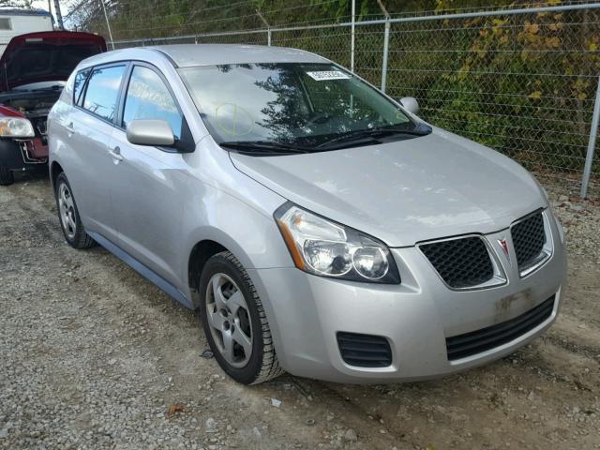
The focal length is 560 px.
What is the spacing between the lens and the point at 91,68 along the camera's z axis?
4.73 m

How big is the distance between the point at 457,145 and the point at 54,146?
359 cm

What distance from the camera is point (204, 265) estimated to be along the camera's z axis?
10.2 ft

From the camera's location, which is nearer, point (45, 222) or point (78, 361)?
point (78, 361)

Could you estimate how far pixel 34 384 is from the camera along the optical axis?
10.2 ft

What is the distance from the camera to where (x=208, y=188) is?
2.96 m

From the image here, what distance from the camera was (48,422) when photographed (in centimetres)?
279

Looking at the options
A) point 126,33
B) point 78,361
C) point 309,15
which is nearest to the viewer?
point 78,361

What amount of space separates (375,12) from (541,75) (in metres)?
3.81

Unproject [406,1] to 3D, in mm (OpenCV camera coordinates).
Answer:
(1766, -3711, 9219)

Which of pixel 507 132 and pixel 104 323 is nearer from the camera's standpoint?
pixel 104 323

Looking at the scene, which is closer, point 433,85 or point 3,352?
point 3,352

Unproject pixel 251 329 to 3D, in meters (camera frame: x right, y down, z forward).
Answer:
(-0.24, 0.52, 2.76)

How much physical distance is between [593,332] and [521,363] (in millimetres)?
682

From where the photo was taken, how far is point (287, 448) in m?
2.57

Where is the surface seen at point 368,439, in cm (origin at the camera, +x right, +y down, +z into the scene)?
(32, 101, 261)

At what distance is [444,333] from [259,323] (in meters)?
0.88

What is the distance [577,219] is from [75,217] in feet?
15.9

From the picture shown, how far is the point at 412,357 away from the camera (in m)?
2.41

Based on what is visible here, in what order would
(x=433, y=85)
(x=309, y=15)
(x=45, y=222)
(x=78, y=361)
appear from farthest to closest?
1. (x=309, y=15)
2. (x=433, y=85)
3. (x=45, y=222)
4. (x=78, y=361)

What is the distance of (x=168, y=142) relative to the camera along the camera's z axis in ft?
10.3

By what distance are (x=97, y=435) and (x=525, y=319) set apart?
2.16m

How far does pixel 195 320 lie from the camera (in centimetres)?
382
